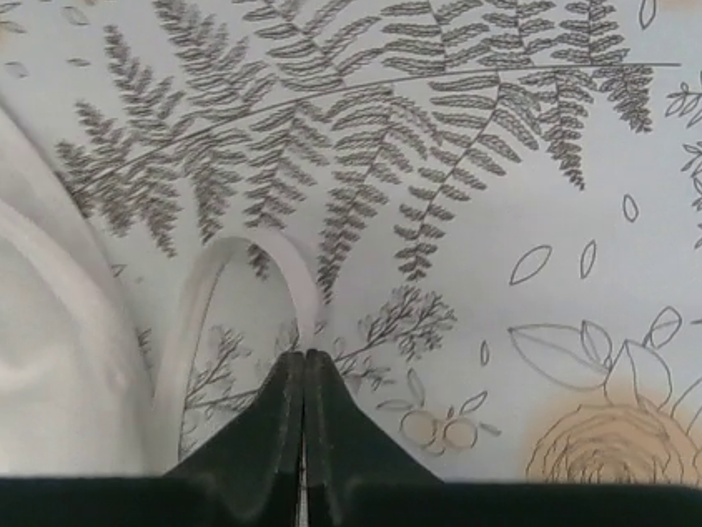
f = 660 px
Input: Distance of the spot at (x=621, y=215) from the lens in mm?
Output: 159 millimeters.
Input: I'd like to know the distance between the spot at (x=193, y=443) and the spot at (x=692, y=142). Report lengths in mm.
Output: 145 millimeters.
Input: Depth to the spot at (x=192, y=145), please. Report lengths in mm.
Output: 169 millimeters.
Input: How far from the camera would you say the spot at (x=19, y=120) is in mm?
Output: 173 millimeters.
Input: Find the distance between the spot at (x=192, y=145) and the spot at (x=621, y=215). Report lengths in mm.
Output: 108 millimeters.
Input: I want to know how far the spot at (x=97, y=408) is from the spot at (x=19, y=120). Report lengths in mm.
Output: 81 millimeters.
